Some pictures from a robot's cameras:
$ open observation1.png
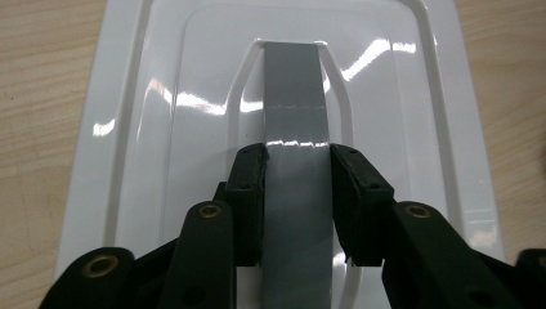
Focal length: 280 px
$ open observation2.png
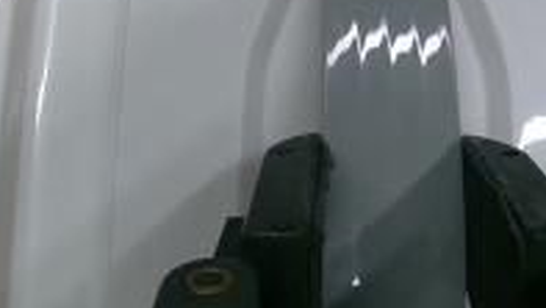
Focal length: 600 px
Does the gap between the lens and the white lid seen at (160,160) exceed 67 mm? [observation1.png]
Yep.

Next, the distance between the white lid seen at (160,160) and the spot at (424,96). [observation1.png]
133 mm.

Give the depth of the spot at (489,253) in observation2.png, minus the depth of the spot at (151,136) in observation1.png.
-48 mm.

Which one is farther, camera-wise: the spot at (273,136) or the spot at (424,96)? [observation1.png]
The spot at (424,96).

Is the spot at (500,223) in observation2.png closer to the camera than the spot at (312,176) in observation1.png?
Yep.

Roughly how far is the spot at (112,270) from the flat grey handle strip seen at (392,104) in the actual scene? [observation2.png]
54 mm.

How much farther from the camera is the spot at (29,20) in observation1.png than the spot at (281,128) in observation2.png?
32 mm.

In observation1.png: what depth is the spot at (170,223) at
121 mm.

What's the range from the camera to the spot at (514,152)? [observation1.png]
138 mm.

